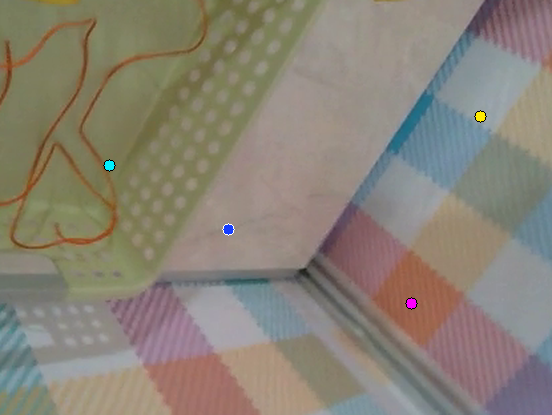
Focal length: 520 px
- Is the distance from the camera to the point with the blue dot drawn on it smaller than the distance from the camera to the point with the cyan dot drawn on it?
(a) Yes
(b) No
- (b)
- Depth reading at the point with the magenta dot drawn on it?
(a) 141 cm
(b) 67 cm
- (b)
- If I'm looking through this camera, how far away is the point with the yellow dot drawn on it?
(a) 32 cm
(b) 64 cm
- (b)
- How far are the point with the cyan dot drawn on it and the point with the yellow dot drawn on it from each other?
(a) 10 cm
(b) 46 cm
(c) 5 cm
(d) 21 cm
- (b)
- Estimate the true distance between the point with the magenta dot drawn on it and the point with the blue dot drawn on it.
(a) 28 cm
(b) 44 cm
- (a)
